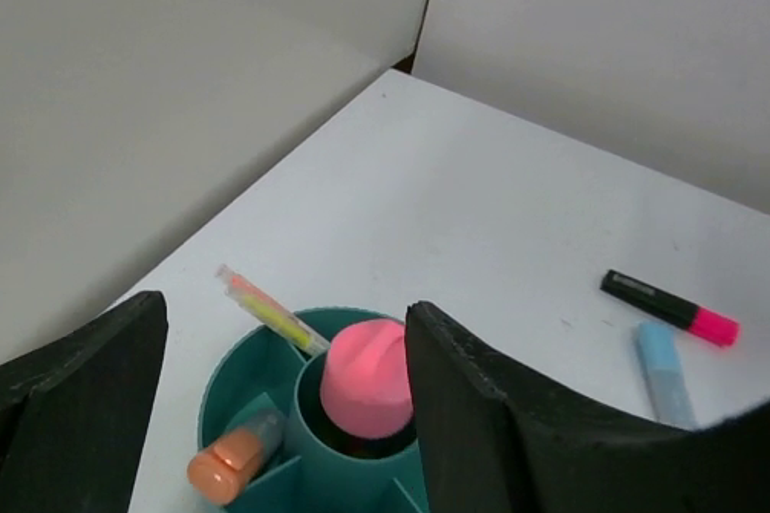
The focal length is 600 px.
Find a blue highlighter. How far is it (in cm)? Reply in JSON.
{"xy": [654, 337], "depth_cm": 46.1}
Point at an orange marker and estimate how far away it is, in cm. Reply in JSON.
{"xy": [222, 469], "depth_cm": 24.6}
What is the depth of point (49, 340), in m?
0.416
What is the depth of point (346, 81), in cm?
66.6
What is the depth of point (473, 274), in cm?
51.2
